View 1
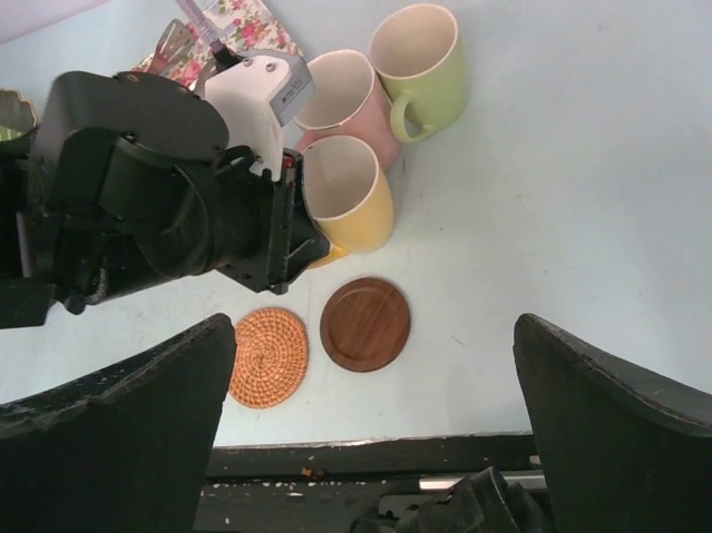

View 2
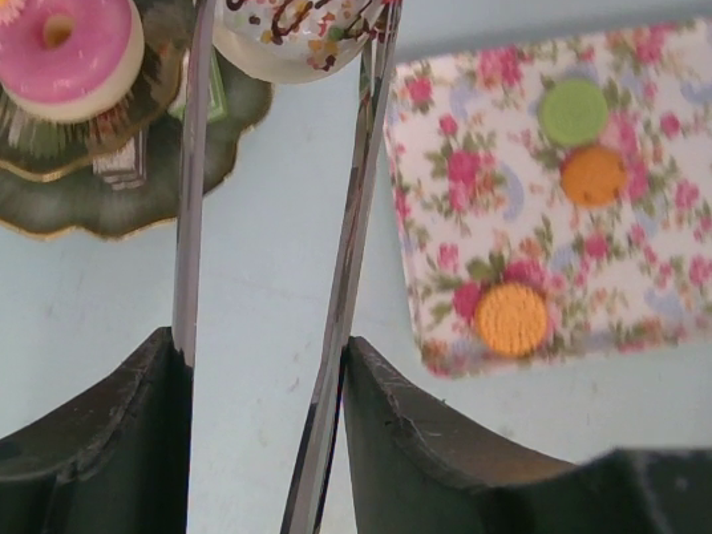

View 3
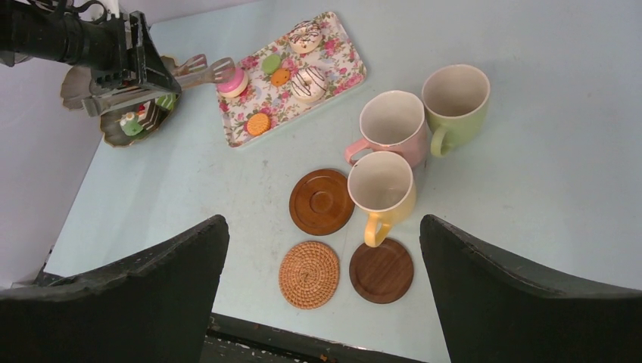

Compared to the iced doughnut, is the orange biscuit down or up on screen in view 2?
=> down
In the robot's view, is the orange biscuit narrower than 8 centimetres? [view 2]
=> yes
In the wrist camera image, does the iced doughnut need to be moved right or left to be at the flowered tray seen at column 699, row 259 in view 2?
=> right
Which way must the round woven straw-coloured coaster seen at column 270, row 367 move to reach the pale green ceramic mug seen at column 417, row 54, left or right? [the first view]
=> right
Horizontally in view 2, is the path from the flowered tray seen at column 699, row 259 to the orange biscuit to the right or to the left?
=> left
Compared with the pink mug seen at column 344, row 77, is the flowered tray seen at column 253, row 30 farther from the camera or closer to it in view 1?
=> farther
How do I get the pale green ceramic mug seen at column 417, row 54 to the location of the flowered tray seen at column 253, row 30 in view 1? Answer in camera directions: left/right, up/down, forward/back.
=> 20.3 centimetres left, 11.5 centimetres up, 18.2 centimetres forward
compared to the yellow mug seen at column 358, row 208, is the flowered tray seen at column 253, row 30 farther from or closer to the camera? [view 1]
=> farther
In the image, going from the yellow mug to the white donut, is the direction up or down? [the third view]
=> up
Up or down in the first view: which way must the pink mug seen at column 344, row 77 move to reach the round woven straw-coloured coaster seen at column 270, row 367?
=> down
